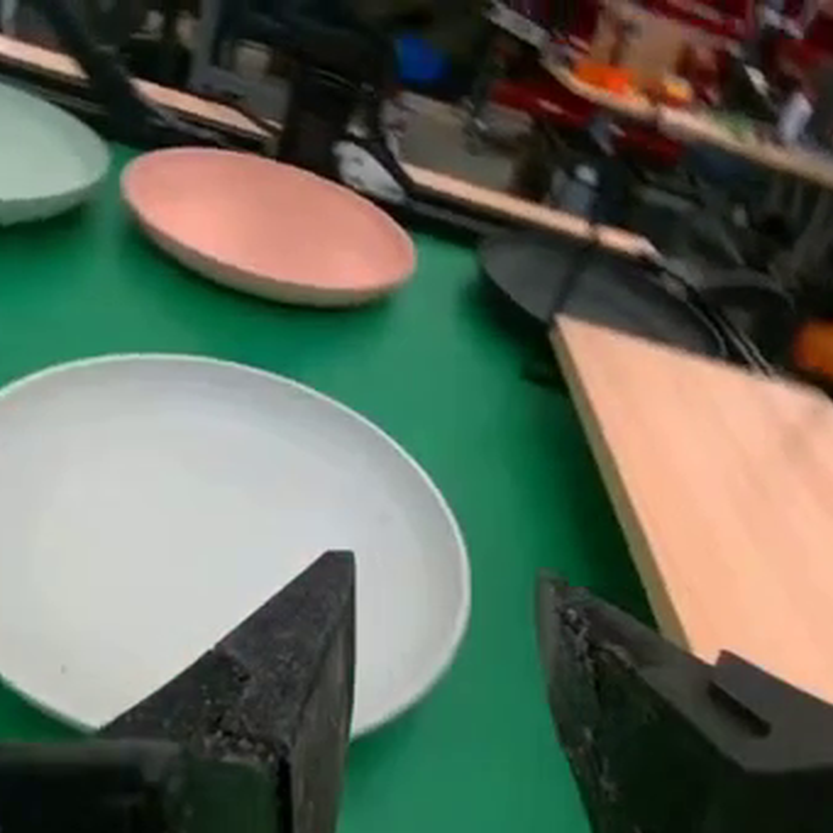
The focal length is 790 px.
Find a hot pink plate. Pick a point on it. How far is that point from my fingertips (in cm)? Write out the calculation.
Where the fingertips would meet: pixel (434, 578), depth ≈ 10.9 cm
Hot pink plate: pixel (260, 223), depth ≈ 52.9 cm
Ahead = object depth - fingertip depth = 52.9 - 10.9 = 42.0 cm
Right of the fingertips ≈ -7.5 cm
Down from the fingertips ≈ -16.6 cm
Distance = √(ahead² + right² + down²) = √(42.0² + (-7.5)² + (-16.6)²) = 45.8 cm
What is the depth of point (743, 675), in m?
0.070
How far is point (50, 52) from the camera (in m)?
0.654
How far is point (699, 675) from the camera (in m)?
0.070
